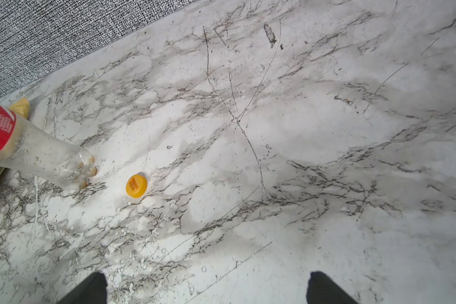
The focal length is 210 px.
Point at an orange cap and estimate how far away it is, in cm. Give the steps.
Position in the image: (135, 186)
Edge pixels: (133, 197), (140, 175)
Size in pixels = √((140 − 133)² + (197 − 175)²) = 23 px
True size ≈ 2.9 cm
Depth = focal length × true size / size in pixels = 210 × 2.9 / 23 = 26.5 cm
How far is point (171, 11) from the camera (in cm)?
43.9
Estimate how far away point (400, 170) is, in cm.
18.3
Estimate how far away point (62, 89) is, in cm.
46.4
